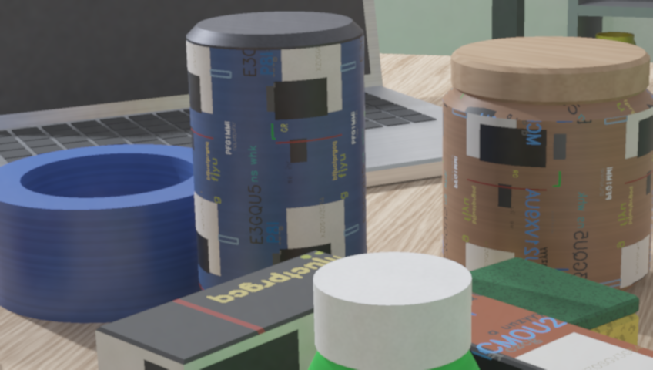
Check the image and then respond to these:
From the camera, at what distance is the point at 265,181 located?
1.527 feet

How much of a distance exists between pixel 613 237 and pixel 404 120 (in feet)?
1.00

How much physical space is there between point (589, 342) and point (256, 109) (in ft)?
0.60

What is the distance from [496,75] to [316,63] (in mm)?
92

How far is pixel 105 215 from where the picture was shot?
515 millimetres

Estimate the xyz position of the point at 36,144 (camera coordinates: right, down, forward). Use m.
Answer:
(-0.173, -0.024, 0.776)

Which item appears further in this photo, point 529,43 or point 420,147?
point 420,147

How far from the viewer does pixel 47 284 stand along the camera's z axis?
1.725 feet

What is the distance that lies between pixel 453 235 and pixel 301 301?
25.5 centimetres

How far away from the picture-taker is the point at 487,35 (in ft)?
12.42

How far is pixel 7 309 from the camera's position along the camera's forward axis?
0.54m

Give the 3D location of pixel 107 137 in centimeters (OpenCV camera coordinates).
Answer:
(-13.3, -2.9, 79.0)

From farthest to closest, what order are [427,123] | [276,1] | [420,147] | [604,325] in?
[276,1]
[427,123]
[420,147]
[604,325]

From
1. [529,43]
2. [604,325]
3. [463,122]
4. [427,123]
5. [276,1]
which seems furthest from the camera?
[276,1]

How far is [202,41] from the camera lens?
46.5 centimetres

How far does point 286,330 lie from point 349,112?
0.19m

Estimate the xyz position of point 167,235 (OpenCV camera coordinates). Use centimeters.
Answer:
(-6.4, 2.0, 52.6)

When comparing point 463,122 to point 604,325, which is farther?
point 463,122

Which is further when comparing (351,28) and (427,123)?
(427,123)

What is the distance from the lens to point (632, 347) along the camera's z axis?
307 mm

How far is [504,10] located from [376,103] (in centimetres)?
220.4

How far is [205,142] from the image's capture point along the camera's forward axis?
0.47m

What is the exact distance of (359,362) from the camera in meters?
0.24
